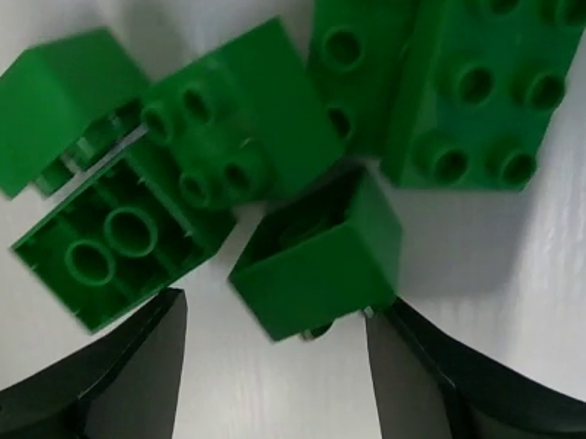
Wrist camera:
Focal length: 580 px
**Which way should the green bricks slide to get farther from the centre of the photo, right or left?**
right

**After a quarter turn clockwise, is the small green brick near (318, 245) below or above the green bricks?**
above

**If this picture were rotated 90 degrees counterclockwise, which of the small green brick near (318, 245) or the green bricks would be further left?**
the green bricks

